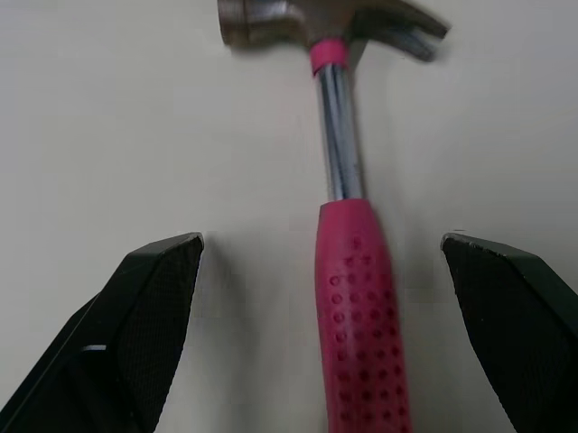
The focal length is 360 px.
Prompt: Estimate the distance from the camera to the hammer located at [356, 316]. Use m. Number only.
Response: 0.090

Prompt: Please identify which of the spot at pixel [308, 191] and the spot at pixel [466, 308] is nearest the camera.
Response: spot at pixel [466, 308]

Prompt: How much distance separates the camera from the spot at pixel [292, 259], in m? Number only.
Response: 0.106

Prompt: Depth reading at the spot at pixel [353, 248], in m? Number only.
Response: 0.094

Prompt: Work out how far the spot at pixel [291, 401] is from the camera's viewpoint. Use m. Number only.
Response: 0.098

Prompt: Tell me the distance from the viewpoint to the spot at pixel [302, 140]. Use m. Number only.
Response: 0.115

Prompt: What's the z-distance of the spot at pixel [387, 198] from the camera, in m? Number only.
Response: 0.109

